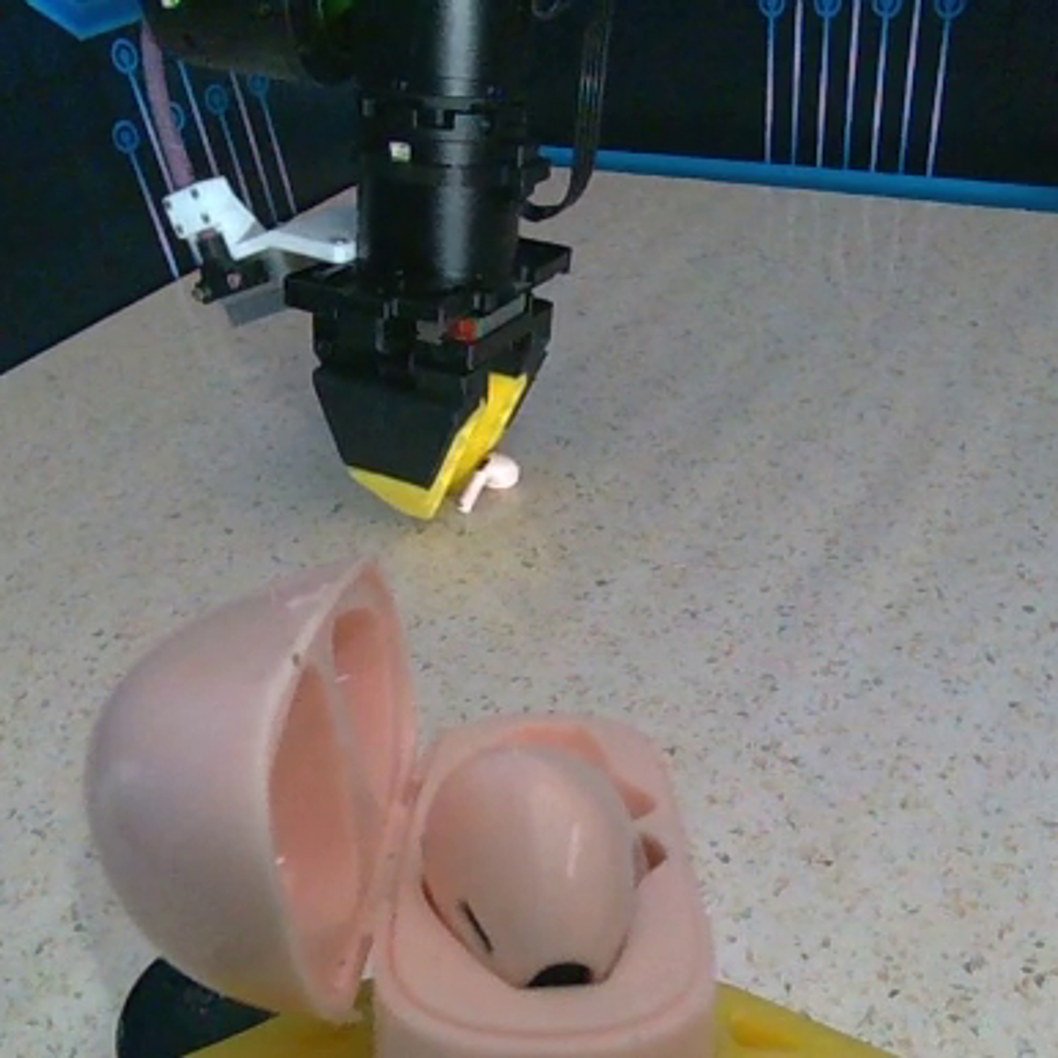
> I want to know how far the peach-pink charging case is from the camera. Round it.
5 centimeters.
> Verify: width of the pink earbud > 3 centimeters? True or false?
False.
> What's the distance from my viewpoint to the pink earbud? Round it.
6 centimeters.
